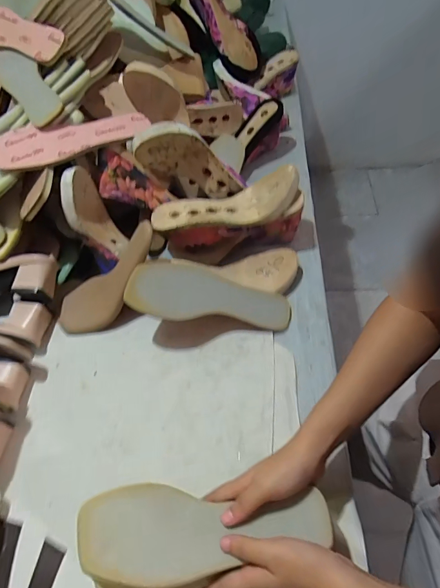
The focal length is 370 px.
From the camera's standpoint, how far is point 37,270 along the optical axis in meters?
0.568

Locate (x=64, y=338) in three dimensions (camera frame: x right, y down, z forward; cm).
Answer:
(-24.6, 7.1, 59.1)

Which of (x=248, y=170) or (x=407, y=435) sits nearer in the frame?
(x=407, y=435)

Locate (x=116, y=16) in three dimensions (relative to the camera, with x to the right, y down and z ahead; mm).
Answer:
(-181, -485, 650)

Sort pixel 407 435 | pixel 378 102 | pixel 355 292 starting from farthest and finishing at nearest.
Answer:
pixel 378 102 → pixel 355 292 → pixel 407 435

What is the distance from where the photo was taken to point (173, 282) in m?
0.532

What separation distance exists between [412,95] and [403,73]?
106mm

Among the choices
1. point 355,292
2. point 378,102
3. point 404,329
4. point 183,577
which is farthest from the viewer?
point 378,102

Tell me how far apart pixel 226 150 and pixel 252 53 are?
0.264 metres

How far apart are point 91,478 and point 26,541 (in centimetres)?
9.9

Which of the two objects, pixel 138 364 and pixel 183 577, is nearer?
pixel 183 577

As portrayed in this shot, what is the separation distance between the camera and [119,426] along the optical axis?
510mm

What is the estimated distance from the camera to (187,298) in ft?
1.748

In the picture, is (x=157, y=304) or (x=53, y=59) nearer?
(x=157, y=304)

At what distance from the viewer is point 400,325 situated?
38.3 cm

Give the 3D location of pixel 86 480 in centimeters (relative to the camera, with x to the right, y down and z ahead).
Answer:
(-17.2, 23.9, 47.7)

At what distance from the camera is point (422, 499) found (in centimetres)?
48.6

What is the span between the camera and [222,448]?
487 mm

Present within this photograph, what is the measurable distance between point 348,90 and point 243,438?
4.864ft

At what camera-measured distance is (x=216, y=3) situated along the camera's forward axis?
2.516 feet

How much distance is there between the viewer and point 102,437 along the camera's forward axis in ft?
1.648

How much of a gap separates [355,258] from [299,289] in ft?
3.210

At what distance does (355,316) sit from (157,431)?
104.3 cm
